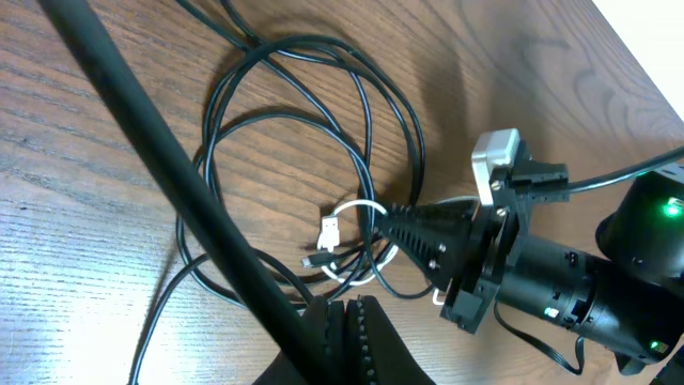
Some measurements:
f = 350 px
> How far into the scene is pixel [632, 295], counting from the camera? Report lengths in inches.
about 8.5 inches
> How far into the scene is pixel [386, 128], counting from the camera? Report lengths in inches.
about 11.7 inches
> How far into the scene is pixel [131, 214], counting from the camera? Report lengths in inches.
about 8.3 inches
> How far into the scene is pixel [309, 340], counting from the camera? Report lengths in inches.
about 2.3 inches
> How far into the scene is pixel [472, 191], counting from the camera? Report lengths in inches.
about 15.0 inches
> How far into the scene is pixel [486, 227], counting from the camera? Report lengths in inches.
about 9.4 inches
